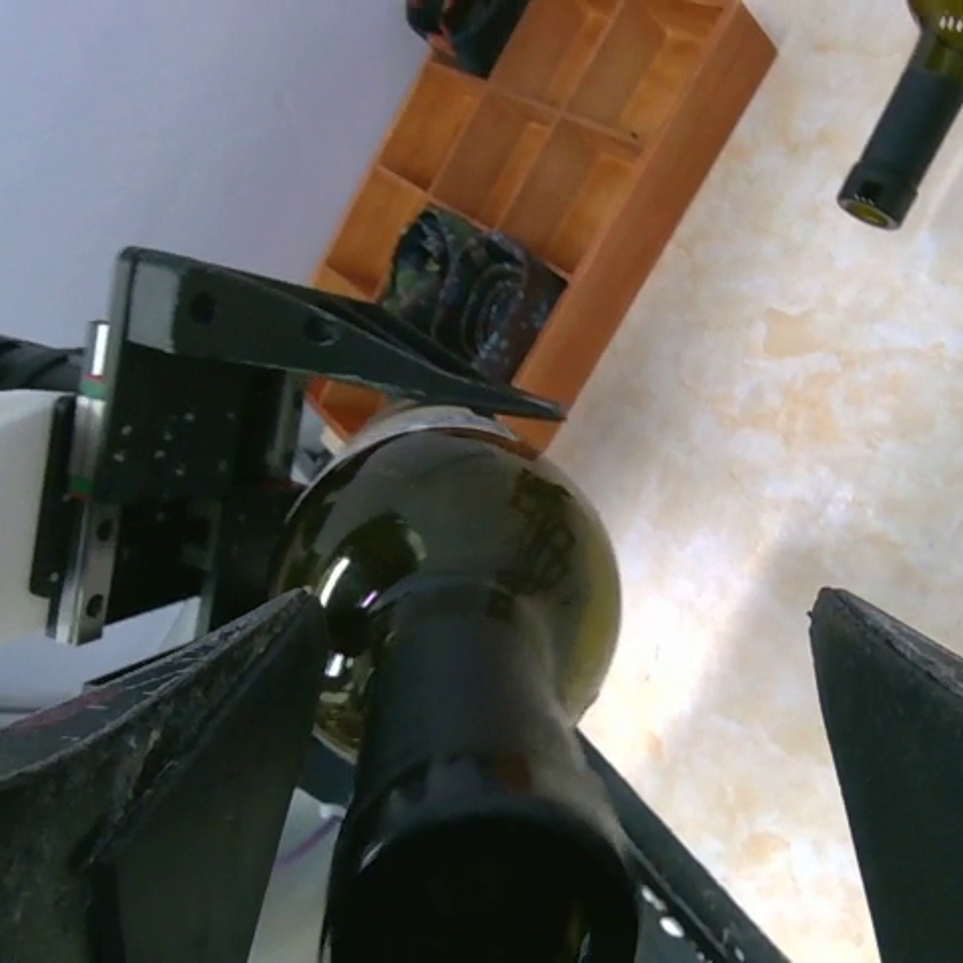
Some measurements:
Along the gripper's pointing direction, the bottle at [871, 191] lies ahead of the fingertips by 23.5 cm.
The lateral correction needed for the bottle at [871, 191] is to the right.
